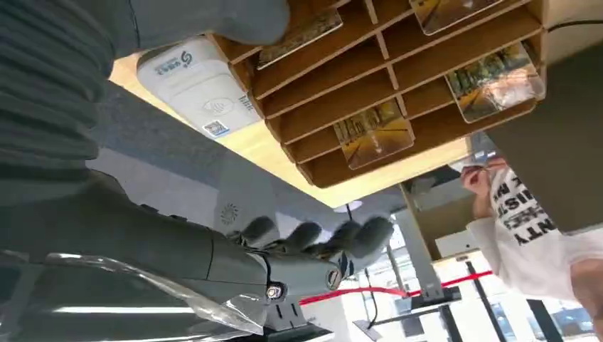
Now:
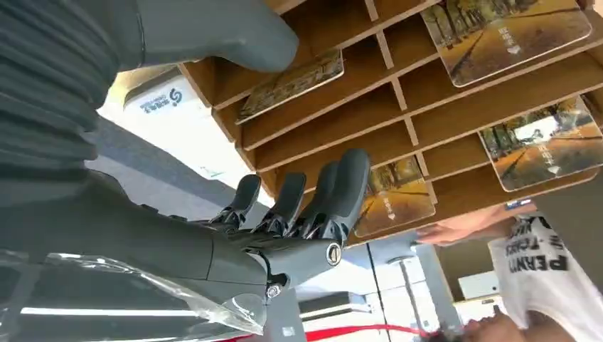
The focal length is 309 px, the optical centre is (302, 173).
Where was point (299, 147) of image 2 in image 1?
[301, 95]
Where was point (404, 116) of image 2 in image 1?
[387, 64]
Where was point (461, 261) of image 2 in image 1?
[436, 222]
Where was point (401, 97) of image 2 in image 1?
[384, 48]
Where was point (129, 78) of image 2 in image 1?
hidden
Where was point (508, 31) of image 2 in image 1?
out of view
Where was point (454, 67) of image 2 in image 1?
[424, 20]
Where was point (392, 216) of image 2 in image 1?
[378, 150]
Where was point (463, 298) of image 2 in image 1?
[440, 257]
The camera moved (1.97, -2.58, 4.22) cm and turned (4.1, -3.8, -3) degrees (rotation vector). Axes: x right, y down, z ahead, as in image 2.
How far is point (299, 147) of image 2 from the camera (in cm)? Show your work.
Match in image 1: (301, 95)
Lens distortion: small
Without the rotation = (301, 95) rotated by (-4.1, 3.8, 3) degrees = (325, 119)
Disparity in y = 119 − 147 = -28 px
Pixels from centre = 119 − 173 = -54 px
Depth = (focal length × move down − pixels from centre × move ahead) / disparity = (309 × (-2.58) − (-54) × 4.22) / (-28) = (-797.22 − (-227.88)) / (-28) = -569.34 / (-28) = 20.3 cm
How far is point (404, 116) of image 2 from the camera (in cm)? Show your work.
Match in image 1: (387, 64)
Lens distortion: small
Without the rotation = (387, 64) rotated by (-4.1, 3.8, 3) degrees = (412, 91)
Disparity in y = 91 − 116 = -25 px
Pixels from centre = 91 − 173 = -82 px
Depth = (focal length × move down − pixels from centre × move ahead) / disparity = (309 × (-2.58) − (-82) × 4.22) / (-25) = (-797.22 − (-346.04)) / (-25) = -451.18 / (-25) = 18.0 cm
